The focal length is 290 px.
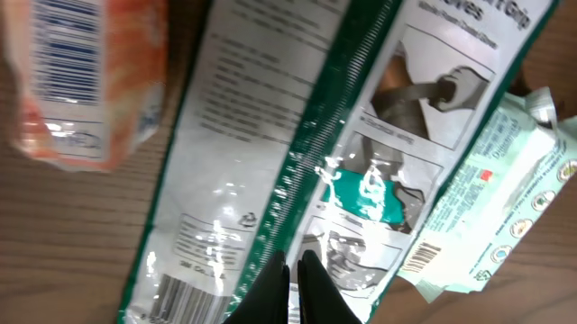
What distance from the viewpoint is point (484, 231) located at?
16.3 cm

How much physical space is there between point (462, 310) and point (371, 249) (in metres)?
0.130

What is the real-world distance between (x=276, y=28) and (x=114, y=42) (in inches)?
2.41

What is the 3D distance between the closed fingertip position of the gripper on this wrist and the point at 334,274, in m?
0.073

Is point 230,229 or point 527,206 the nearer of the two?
point 230,229

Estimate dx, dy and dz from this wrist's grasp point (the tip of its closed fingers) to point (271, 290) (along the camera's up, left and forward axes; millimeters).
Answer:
(4, 3, -28)

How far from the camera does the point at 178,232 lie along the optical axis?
13.9 cm

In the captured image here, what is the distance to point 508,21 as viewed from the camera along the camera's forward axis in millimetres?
119

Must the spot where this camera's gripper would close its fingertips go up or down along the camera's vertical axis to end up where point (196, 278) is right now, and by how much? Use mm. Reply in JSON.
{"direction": "down", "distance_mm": 25}

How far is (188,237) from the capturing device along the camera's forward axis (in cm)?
13.9

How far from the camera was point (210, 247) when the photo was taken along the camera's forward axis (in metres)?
0.140

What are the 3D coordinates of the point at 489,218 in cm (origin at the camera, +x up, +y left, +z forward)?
(-3.1, -11.0, 16.0)

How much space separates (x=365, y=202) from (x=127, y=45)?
0.116 meters

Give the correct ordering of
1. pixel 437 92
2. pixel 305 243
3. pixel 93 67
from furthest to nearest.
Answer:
pixel 305 243 → pixel 437 92 → pixel 93 67

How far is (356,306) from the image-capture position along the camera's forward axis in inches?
6.57

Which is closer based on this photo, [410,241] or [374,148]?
[374,148]

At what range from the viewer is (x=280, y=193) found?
139mm

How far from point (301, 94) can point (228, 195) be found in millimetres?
56

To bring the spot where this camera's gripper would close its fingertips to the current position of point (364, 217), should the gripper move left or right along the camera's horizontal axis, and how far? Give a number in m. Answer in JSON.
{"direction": "right", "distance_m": 0.039}

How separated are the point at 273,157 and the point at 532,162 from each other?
132 mm

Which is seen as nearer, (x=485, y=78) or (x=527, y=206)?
(x=485, y=78)

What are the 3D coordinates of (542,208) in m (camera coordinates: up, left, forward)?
(-0.026, -0.140, 0.161)

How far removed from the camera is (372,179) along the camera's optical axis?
0.455 feet

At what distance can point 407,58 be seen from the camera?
0.394ft

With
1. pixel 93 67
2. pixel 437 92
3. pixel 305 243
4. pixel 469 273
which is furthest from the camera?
pixel 469 273

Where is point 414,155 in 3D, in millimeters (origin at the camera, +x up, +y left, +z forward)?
(3, -58, 135)
